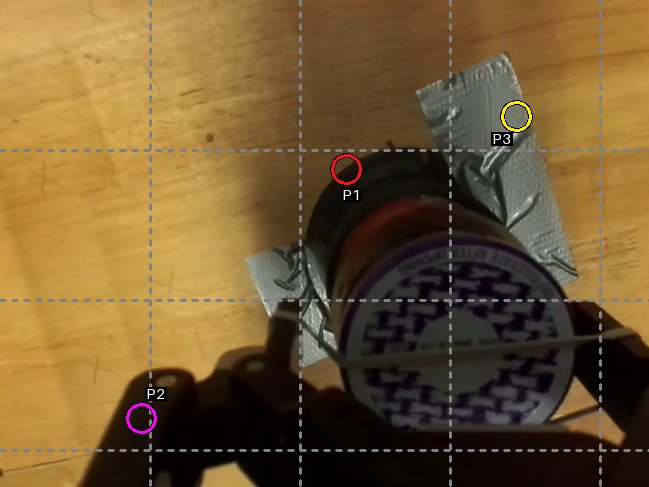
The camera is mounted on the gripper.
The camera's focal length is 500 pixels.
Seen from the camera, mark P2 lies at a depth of 9.6 cm.
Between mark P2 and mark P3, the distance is 22.1 cm.
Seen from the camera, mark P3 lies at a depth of 24.5 cm.
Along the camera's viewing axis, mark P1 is 25.4 cm out.
